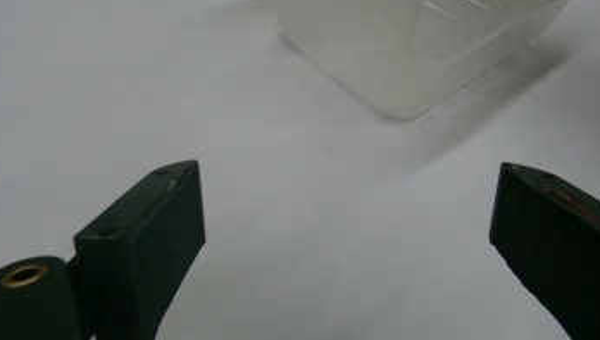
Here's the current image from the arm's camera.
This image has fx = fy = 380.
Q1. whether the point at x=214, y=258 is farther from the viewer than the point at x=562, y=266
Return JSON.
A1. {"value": true}

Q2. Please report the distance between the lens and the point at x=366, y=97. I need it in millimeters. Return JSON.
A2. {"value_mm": 234}

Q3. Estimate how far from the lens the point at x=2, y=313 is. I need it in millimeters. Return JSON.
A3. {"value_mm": 56}

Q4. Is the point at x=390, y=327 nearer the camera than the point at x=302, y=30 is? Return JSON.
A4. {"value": true}

